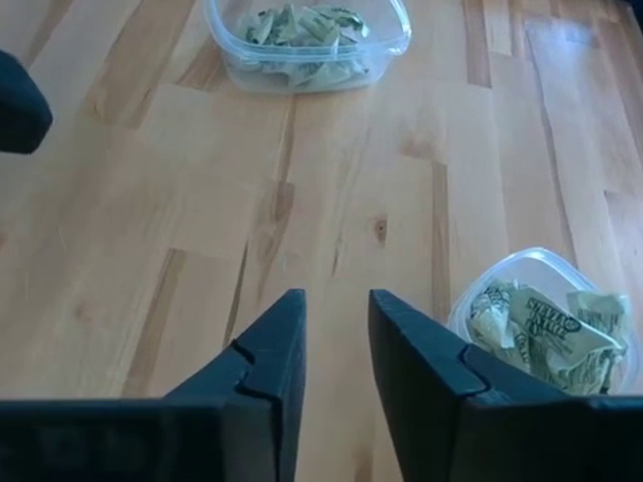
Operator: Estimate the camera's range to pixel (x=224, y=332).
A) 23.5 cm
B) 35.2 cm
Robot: A) 23.5 cm
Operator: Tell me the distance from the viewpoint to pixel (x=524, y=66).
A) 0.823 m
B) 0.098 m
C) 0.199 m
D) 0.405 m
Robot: D) 0.405 m
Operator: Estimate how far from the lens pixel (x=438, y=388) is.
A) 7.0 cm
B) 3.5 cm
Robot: A) 7.0 cm
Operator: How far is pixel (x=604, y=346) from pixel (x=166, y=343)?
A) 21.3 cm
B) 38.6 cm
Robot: A) 21.3 cm
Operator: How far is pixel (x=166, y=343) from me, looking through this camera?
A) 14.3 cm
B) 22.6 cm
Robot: B) 22.6 cm
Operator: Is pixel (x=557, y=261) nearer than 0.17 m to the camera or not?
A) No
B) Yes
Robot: A) No
